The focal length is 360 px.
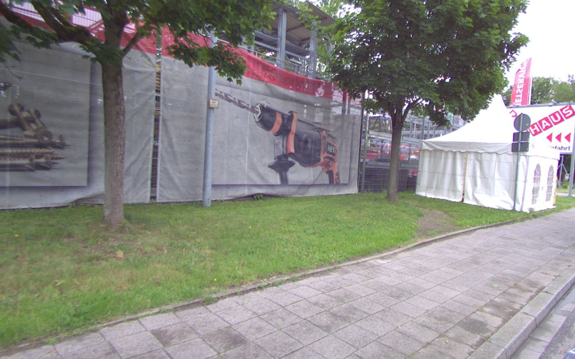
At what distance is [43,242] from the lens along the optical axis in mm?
4635

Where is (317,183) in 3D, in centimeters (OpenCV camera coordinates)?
(101, 12, 1215)

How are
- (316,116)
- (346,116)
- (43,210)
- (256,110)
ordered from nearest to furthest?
(43,210) → (256,110) → (316,116) → (346,116)

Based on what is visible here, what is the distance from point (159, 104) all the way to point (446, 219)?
7.70 m

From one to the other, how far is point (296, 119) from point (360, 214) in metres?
3.97

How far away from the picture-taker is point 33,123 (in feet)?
22.1

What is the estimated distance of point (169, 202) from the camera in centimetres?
864

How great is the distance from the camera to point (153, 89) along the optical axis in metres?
8.16

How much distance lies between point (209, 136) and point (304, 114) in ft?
13.2

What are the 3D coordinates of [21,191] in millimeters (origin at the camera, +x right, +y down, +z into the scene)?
(-4933, 217, 6713)

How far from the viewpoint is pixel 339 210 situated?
8.96m

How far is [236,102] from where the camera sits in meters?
9.74

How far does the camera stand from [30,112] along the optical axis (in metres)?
6.69

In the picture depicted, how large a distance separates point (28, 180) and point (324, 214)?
19.7 ft

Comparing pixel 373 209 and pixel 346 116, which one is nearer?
pixel 373 209

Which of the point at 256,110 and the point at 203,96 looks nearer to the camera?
the point at 203,96

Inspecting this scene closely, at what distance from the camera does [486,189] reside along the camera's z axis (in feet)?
42.5

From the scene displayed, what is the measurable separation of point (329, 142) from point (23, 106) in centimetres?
856

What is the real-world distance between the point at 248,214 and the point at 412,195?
8.74 meters

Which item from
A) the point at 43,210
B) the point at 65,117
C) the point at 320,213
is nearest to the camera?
the point at 43,210

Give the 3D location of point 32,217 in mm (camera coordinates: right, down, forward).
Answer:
(-4237, 617, 6019)

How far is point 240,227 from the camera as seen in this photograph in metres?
6.52
